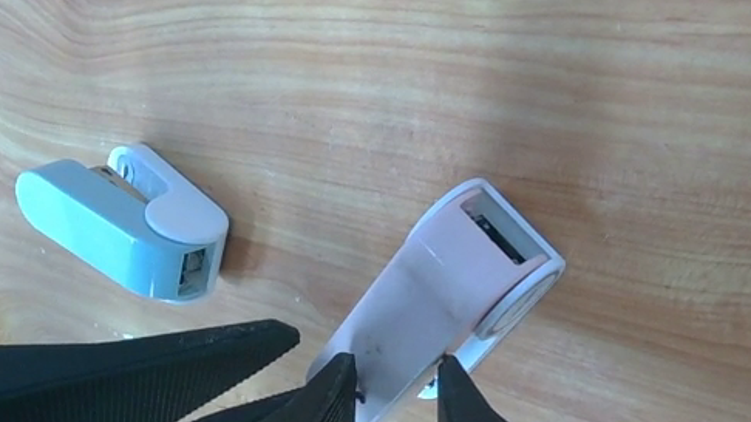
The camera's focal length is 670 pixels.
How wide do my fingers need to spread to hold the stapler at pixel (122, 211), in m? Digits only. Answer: 0.044
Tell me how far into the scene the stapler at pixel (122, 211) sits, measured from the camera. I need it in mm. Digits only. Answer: 207
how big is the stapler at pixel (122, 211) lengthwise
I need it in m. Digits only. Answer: 0.062
